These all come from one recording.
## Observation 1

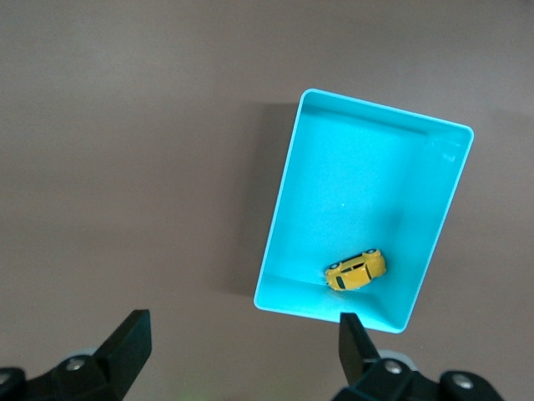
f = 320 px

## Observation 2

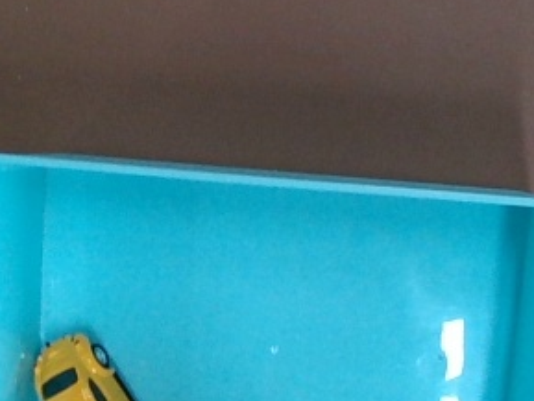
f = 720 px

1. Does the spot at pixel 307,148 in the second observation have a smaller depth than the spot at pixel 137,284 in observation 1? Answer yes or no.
Yes.
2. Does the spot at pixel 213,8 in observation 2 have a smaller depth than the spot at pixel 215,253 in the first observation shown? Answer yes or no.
Yes.
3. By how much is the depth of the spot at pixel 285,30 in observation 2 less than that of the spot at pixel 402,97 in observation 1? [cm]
9.5 cm.
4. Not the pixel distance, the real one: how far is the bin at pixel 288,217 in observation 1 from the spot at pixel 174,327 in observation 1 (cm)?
29.3 cm.
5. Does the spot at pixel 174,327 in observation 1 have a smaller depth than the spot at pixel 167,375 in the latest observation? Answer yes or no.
No.
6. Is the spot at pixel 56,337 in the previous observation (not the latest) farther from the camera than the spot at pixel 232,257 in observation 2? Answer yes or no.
Yes.
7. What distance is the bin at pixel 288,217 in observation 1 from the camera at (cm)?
55.1 cm.
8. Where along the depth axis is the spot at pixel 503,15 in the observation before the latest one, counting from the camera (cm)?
48.6 cm.
